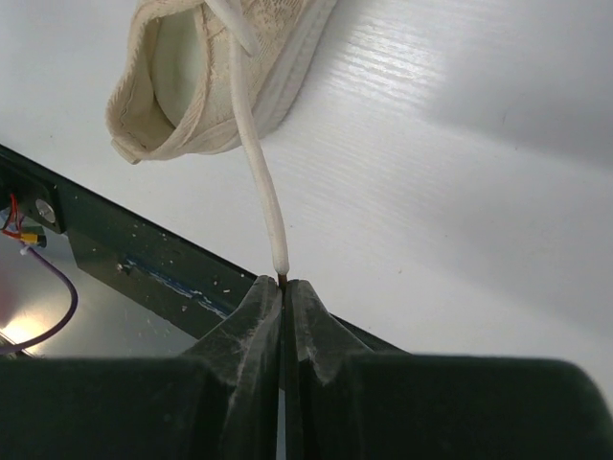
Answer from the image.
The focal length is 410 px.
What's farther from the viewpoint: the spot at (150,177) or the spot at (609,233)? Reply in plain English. The spot at (150,177), it's more distant.
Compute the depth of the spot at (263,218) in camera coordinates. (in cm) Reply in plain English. 30.4 cm from the camera.
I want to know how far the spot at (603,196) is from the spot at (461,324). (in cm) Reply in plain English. Close to 11.6 cm.
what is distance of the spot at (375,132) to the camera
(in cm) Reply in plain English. Depth: 22.7 cm.
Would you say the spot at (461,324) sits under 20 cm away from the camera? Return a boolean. False
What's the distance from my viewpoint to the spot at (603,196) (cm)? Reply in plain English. 19.3 cm.
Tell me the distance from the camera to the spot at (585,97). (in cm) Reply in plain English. Close to 17.5 cm.
